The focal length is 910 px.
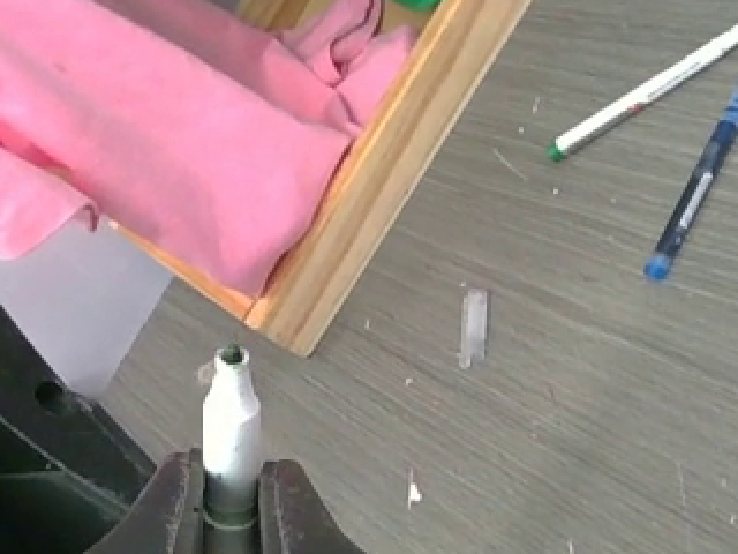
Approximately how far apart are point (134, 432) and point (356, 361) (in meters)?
0.216

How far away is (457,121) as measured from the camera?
609 millimetres

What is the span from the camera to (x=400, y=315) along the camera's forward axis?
1.864 ft

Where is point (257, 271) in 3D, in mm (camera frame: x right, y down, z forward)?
(-69, -3, 550)

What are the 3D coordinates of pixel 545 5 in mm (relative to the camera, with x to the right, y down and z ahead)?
(108, -168, 605)

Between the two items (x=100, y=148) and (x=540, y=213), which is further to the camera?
(x=540, y=213)

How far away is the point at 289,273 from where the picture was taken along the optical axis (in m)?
0.568

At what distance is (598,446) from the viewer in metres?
0.453

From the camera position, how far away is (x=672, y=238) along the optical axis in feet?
1.552

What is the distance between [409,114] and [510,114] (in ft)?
0.202

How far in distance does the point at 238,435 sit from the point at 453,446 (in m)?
0.389

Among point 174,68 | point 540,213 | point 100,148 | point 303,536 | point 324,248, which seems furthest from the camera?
point 324,248

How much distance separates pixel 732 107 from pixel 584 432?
0.177 m

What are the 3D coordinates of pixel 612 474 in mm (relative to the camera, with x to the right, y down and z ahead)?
(115, 95, 443)

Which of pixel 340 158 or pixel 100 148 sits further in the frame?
pixel 340 158

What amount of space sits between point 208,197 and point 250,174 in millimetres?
31

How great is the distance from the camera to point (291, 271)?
56.8 centimetres

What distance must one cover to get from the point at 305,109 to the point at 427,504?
30.0 cm

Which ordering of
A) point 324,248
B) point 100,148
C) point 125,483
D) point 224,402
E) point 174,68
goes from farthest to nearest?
point 324,248 → point 174,68 → point 100,148 → point 125,483 → point 224,402

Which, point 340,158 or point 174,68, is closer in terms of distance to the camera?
point 174,68

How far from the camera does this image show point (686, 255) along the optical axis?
472 millimetres

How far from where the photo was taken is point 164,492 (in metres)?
0.118

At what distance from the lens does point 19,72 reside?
0.418 meters
